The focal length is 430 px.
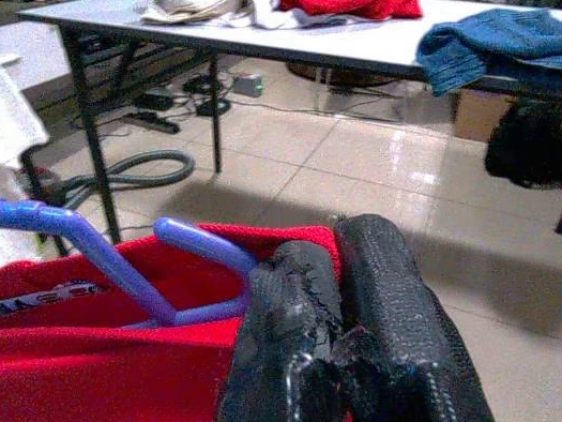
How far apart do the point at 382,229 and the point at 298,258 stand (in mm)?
19

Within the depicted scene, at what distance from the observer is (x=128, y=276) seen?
0.378ft

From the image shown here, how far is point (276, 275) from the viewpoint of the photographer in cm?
7.4

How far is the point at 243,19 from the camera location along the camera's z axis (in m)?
0.833

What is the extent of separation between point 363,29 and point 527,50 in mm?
349

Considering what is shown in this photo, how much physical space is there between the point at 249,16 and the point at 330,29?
159 mm

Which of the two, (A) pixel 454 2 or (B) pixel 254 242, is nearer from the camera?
(B) pixel 254 242

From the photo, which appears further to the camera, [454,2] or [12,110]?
[454,2]

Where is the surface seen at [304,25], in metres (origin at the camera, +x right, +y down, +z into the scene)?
(0.046, -0.359, 0.826)

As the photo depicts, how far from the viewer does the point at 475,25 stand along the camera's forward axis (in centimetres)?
63.9

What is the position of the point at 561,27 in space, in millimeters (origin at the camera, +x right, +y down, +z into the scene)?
(435, -285, 641)

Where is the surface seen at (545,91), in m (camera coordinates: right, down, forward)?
(0.369, -0.166, 0.578)

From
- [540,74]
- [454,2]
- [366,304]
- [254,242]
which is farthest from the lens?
[454,2]

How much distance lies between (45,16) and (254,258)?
102.0cm

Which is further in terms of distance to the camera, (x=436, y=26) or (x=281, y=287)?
(x=436, y=26)

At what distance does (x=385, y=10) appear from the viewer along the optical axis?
2.877ft

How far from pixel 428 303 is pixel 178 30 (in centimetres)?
84.1

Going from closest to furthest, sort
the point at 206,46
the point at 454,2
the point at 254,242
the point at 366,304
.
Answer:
the point at 366,304
the point at 254,242
the point at 206,46
the point at 454,2

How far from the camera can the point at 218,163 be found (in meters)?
1.646

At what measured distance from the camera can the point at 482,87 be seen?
61.6 centimetres

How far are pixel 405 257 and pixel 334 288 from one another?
0.048 feet

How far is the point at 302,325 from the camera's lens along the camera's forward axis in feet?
0.203

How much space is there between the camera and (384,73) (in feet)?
2.194
